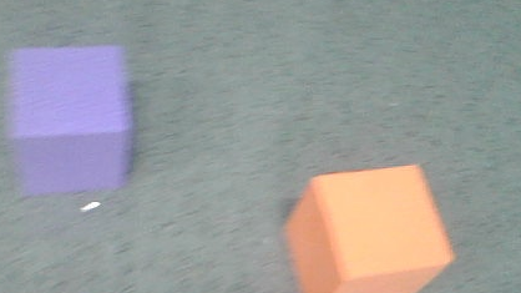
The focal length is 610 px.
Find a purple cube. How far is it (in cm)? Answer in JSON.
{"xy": [70, 130], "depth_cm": 32.2}
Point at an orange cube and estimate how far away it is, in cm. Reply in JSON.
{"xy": [369, 242], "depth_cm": 31.1}
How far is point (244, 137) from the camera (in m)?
0.410
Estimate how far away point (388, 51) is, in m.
0.464
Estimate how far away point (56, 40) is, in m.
0.428
